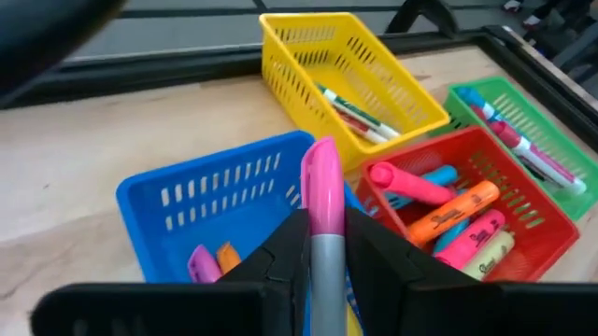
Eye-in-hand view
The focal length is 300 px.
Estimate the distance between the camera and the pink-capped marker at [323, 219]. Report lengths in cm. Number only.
9.9

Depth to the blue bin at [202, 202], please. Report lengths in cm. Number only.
17.9

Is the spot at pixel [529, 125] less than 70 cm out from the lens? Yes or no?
Yes.

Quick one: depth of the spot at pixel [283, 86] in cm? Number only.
26.0

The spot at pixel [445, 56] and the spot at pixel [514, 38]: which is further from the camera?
spot at pixel [514, 38]

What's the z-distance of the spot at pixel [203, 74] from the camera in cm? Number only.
26.3

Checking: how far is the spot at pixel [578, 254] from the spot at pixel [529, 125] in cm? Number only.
14.0

